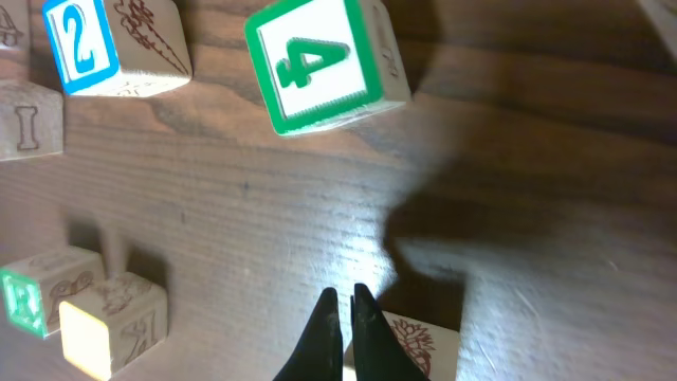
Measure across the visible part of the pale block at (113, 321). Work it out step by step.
Actual size ≈ 3.7 cm
Endpoints: (94, 286), (133, 359)
Size in pixels = √((133 − 94)² + (359 − 286)²) = 83 px
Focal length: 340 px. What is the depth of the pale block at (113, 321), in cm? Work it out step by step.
Depth = focal length × actual size ÷ size in pixels = 340 × 3.7 ÷ 83 = 15.2 cm
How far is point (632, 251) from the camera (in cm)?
8.8
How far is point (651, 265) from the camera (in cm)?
8.7
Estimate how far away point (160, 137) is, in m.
0.144
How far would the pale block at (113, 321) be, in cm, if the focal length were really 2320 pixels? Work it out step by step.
Depth = focal length × actual size ÷ size in pixels = 2320 × 3.7 ÷ 83 = 103.4 cm
